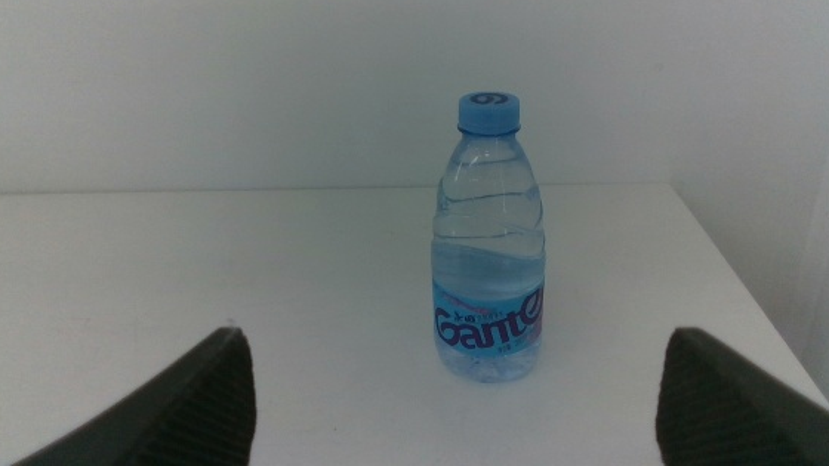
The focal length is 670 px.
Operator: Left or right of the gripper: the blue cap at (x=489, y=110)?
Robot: Right.
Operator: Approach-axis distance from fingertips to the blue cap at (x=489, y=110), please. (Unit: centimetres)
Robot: Approx. 23.1 centimetres.
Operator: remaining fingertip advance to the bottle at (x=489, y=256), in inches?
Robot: Estimated 8.9 inches.
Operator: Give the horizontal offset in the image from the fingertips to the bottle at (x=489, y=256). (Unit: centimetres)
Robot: Should be 3.0 centimetres right.
